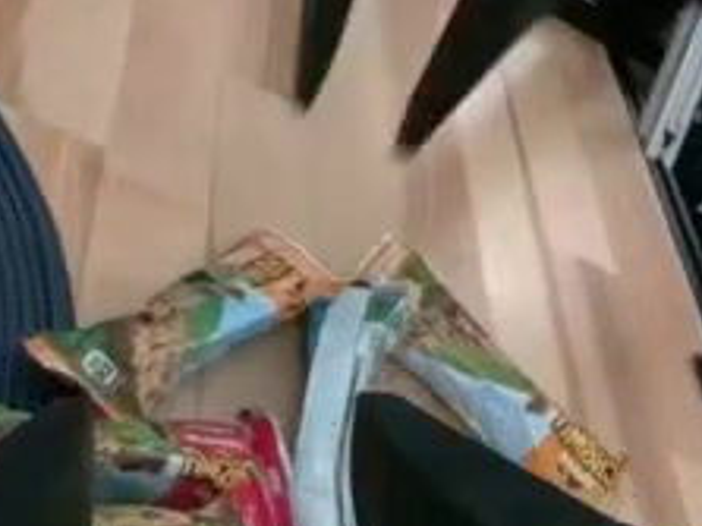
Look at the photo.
<question>Give the depth of the spot at (391, 114) relative to the camera.</question>
<answer>about 50.4 cm</answer>
<question>Give the depth of the spot at (262, 351) relative to the camera.</question>
<answer>about 35.6 cm</answer>
<question>Give the depth of the spot at (152, 294) relative to the camera.</question>
<answer>about 34.1 cm</answer>
<question>Give the depth of the spot at (259, 244) relative to the camera.</question>
<answer>about 38.3 cm</answer>
<question>Give the depth of the spot at (231, 165) relative to the camera.</question>
<answer>about 41.1 cm</answer>
<question>Give the depth of the spot at (360, 193) relative to the camera.</question>
<answer>about 45.0 cm</answer>
